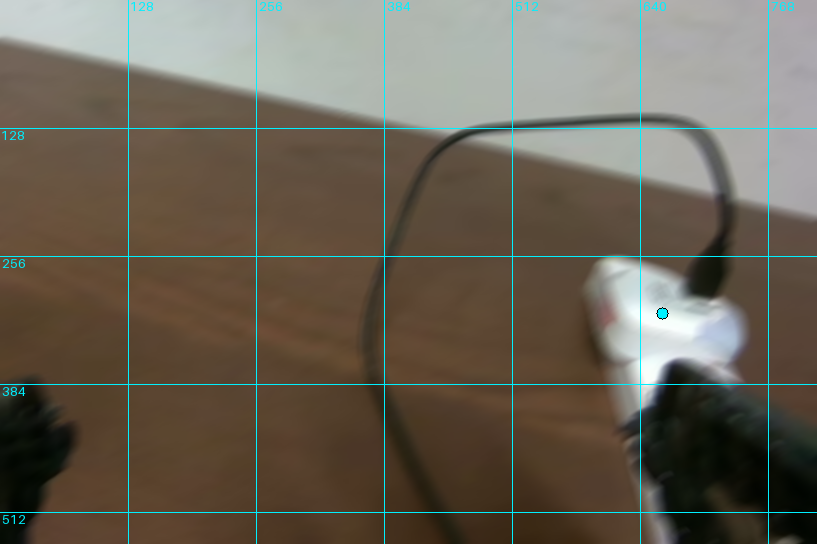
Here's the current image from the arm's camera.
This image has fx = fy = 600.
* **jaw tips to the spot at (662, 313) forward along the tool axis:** 7.8 inches
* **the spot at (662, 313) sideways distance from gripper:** 6.8 inches to the right
